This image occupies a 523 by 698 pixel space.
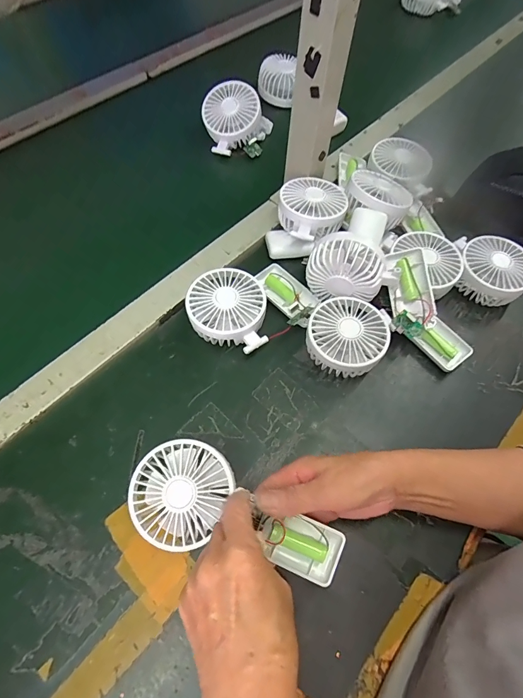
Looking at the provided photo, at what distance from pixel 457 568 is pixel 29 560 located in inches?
14.96

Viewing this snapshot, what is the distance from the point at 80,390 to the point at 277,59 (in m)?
0.61

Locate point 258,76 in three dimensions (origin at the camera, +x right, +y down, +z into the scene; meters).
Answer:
(-0.003, -0.466, 0.642)

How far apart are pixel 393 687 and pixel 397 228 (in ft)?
1.58

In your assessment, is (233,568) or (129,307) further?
(129,307)

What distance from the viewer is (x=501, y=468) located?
301 mm

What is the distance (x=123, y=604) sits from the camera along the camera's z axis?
0.991ft

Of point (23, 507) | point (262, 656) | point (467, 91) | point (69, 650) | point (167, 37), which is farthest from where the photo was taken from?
point (167, 37)

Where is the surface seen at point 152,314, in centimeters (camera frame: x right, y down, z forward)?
(-12.7, -3.9, 43.1)

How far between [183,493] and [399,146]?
54.1cm

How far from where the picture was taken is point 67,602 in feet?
0.99

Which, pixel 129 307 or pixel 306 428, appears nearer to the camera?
pixel 306 428

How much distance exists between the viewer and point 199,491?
0.30 m

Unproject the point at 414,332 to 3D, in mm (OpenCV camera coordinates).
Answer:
(170, -18, 399)

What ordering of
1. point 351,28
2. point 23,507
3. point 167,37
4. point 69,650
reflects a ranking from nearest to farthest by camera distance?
point 69,650
point 23,507
point 351,28
point 167,37

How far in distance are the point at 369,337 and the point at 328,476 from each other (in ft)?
0.53

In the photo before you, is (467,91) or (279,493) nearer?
(279,493)

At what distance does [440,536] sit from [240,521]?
0.674 feet

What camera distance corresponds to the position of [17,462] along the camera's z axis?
355 mm

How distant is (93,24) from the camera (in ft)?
3.02

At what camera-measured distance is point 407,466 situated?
29.0 centimetres

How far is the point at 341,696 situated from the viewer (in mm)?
273

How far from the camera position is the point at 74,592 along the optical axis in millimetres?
307
